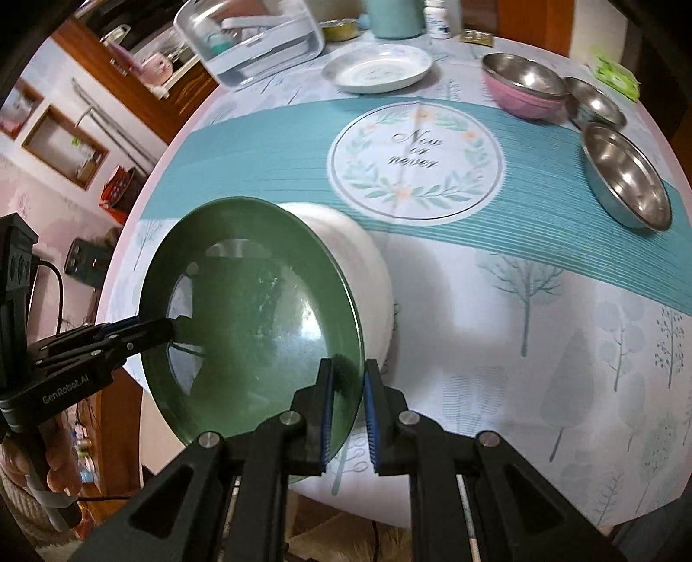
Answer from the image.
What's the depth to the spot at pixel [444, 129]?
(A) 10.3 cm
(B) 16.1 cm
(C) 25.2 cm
C

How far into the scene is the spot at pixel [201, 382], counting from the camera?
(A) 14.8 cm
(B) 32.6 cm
A

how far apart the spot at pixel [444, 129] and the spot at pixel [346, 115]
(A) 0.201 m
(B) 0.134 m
B

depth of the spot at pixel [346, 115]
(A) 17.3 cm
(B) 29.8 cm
B

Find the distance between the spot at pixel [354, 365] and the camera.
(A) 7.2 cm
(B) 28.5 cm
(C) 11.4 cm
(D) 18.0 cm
C

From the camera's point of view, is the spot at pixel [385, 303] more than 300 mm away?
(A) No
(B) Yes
A

